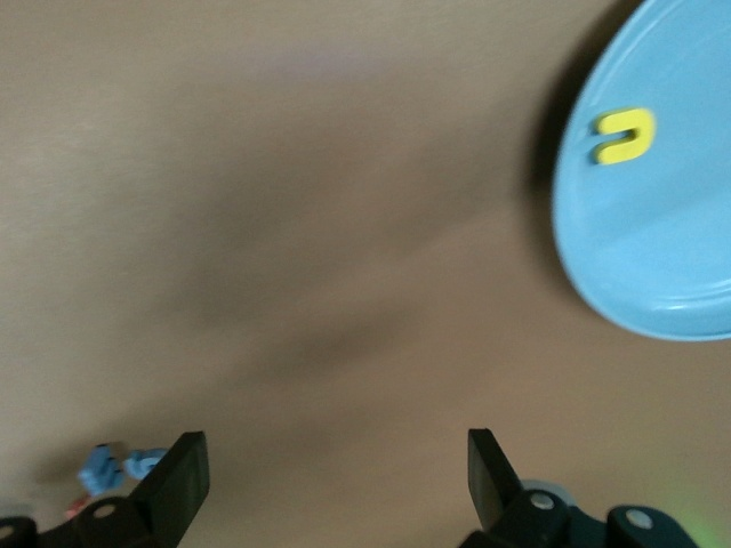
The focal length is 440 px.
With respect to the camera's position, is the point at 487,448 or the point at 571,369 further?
the point at 571,369

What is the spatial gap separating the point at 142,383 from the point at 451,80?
25.6 centimetres

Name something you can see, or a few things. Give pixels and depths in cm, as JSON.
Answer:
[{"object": "blue plate", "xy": [673, 218], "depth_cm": 23.1}]

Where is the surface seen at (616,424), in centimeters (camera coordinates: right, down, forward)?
(17.6, 10.5, 31.1)

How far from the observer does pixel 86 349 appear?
0.884 ft

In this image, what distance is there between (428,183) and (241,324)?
136 millimetres

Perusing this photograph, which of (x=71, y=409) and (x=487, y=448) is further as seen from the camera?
(x=71, y=409)

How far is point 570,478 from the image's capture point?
340 mm

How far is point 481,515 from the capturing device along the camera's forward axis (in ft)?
0.432

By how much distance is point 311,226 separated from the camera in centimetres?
23.4

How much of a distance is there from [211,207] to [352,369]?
130 mm

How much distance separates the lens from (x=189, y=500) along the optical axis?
0.132m

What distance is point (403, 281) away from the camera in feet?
0.825

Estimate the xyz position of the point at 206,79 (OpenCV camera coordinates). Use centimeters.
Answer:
(-7.3, -8.9, 19.9)

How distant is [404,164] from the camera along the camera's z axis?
219 mm

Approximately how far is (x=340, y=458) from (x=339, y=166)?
0.703 ft

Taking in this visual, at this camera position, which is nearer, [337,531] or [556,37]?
[556,37]

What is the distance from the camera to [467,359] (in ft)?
0.916
